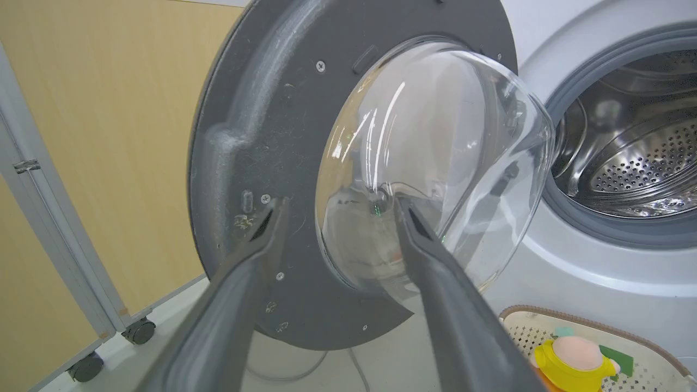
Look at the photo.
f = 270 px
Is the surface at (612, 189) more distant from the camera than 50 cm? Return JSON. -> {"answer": true}
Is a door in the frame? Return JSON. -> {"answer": true}
